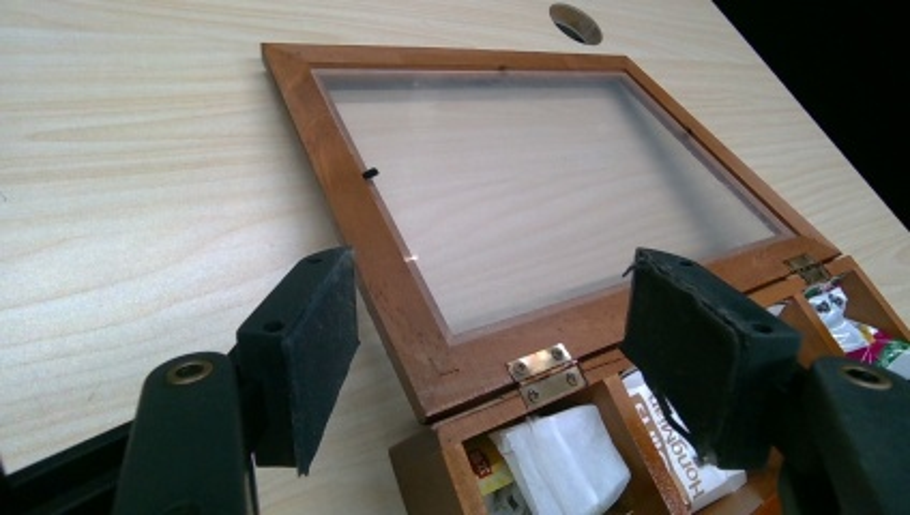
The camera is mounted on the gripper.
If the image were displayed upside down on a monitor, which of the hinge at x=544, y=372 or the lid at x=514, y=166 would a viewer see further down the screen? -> the lid
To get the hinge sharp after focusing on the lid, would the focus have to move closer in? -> yes
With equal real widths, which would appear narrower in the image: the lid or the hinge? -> the lid
